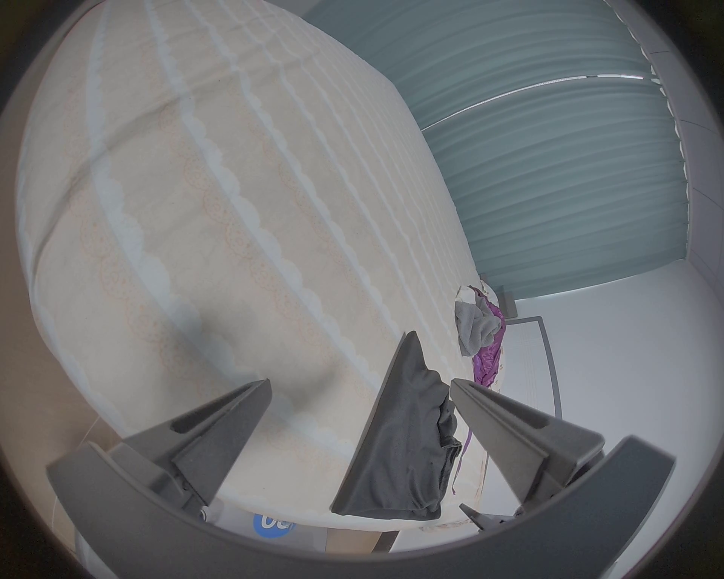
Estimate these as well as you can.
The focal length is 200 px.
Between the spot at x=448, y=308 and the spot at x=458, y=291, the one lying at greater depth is the spot at x=458, y=291.
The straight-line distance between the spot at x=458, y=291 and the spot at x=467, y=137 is 1277 millimeters.
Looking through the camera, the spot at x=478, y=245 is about 1530 millimeters away.
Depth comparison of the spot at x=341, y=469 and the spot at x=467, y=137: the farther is the spot at x=467, y=137.
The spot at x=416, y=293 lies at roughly 330 millimeters from the camera.
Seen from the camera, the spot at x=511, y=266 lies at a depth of 1481 millimeters.
